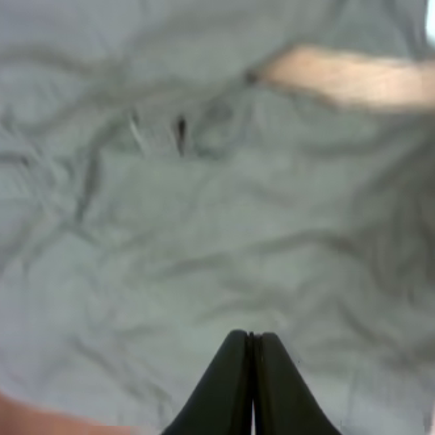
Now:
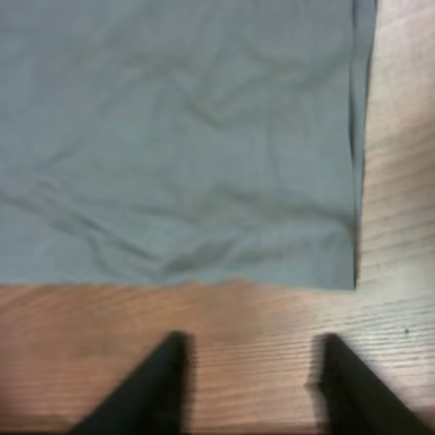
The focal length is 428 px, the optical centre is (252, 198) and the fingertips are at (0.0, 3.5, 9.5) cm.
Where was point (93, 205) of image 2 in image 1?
[167, 380]
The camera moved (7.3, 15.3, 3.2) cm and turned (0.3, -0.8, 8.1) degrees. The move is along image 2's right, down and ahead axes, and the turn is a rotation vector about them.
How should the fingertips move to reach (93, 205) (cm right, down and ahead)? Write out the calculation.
Same point in image 1: (167, 380)
Lens distortion: small
With the camera's turn undone = (167, 380) rotated by (-0.3, 0.8, -8.1) degrees = (200, 392)
Disparity in y = 392 - 205 = 187 px
Pixels from centre = 392 - 198 = 194 px
Depth = (focal length * move down - pixels from centre * move ahead) / disparity = (428 * 15.3 - 194 * 3.2) / 187 = (6548.4 - 620.8) / 187 = 5927.6 / 187 = 31.7 cm
Right of the camera = (x - centre x) * depth / focal length = (93 - 252) * 31.7 / 428 = -11.8 cm
Down from the camera = (y - centre y) * depth / focal length = (205 - 198) * 31.7 / 428 = 0.5 cm
Offset = (right, down, depth) - fingertips = (-11.8, 0.5, 31.7) - (0.0, 3.5, 9.5) = (-11.8, -3.0, 22.2) cm
Between the fingers? no
